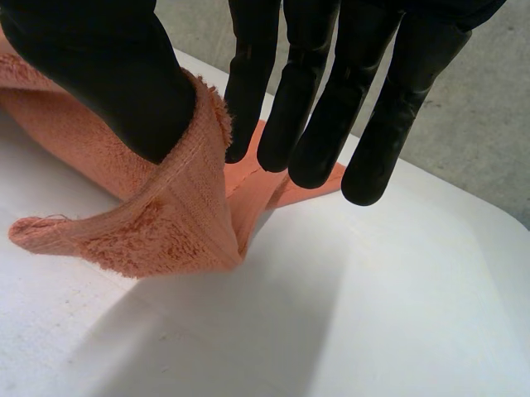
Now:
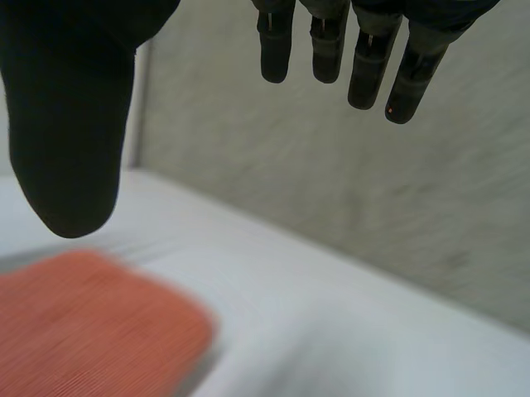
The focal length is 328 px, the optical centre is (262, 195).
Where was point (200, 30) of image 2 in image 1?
out of view
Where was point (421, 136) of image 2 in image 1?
out of view
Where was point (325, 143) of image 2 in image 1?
out of view
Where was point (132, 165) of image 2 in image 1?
out of view
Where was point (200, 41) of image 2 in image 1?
out of view
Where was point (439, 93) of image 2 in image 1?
out of view
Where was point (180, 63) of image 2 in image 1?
out of view
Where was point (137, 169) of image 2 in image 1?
out of view
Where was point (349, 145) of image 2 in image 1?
out of view
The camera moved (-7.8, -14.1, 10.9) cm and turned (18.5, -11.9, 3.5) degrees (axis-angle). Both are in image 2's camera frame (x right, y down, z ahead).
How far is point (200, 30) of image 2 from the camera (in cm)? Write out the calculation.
Match in image 1: out of view, so can't triangulate
Estimated depth ≈ 72.3 cm
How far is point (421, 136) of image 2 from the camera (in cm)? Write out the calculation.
Match in image 1: out of view, so can't triangulate
Estimated depth ≈ 51.8 cm
